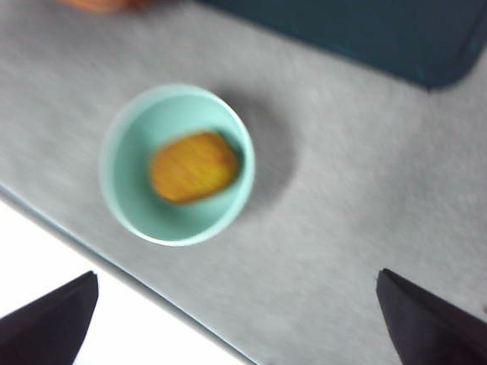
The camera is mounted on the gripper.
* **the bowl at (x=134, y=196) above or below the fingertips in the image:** above
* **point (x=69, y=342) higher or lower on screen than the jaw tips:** lower
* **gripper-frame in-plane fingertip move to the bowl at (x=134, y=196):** left: 85 millimeters / down: 44 millimeters
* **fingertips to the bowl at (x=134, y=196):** 207 millimeters
